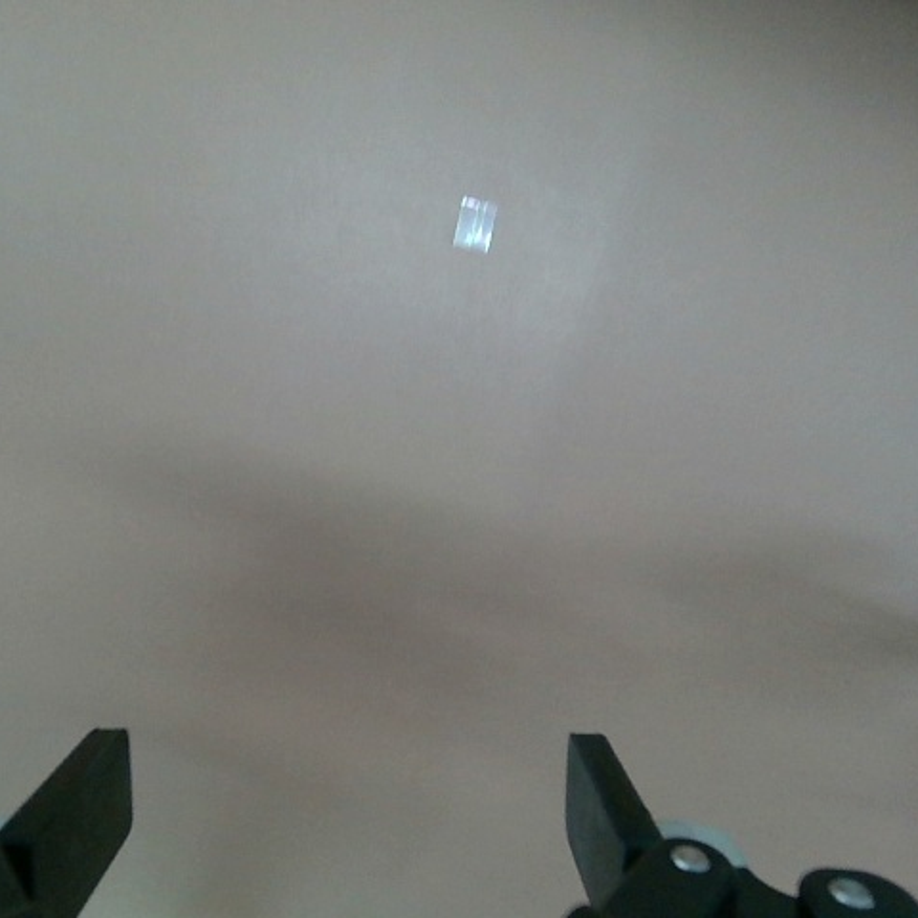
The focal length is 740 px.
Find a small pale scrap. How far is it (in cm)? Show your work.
Position in the image: (475, 228)
Edge pixels: (470, 249), (480, 200)
Span in the image = √((480 - 470)² + (249 - 200)²) = 50 px
Real span ≈ 3.3 cm
Distance from the camera = focal length · real span / span in the image = 740 · 3.3 / 50 = 48.8 cm
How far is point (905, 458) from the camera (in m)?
0.518
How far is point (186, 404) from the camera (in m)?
0.523
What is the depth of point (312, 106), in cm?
48.9
